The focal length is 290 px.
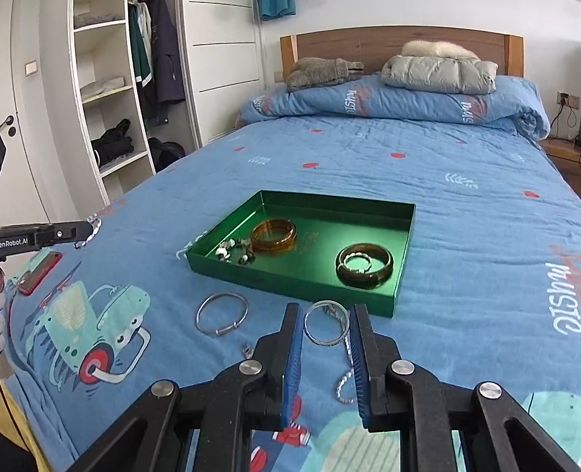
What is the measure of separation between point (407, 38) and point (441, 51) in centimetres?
38.0

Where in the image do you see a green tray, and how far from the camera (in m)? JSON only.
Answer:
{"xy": [291, 277], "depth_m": 0.332}

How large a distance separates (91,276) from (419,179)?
73.5 cm

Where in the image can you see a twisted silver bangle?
(92, 228)

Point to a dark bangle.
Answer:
[363, 277]

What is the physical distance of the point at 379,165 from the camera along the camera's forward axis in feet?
2.282

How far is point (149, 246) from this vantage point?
1.708 feet

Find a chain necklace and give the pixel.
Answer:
(343, 380)

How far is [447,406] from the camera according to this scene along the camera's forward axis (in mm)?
56

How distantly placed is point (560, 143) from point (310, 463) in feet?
5.926

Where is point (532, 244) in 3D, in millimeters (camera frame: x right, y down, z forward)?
(385, 15, 347)

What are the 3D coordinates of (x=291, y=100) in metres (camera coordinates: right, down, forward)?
(-0.011, -0.697, 1.388)

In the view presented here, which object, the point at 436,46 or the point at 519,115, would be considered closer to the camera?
the point at 519,115

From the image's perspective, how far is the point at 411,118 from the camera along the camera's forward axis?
1.148 meters

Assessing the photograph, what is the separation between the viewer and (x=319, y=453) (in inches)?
7.59

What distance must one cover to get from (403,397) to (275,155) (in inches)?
34.05

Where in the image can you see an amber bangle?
[271, 244]

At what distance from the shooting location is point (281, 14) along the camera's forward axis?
1.547 meters

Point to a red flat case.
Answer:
[38, 272]

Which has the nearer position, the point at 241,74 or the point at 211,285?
the point at 211,285

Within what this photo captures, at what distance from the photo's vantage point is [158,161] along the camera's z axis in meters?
1.565

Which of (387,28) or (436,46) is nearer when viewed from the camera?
(436,46)

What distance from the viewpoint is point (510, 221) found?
0.416 meters
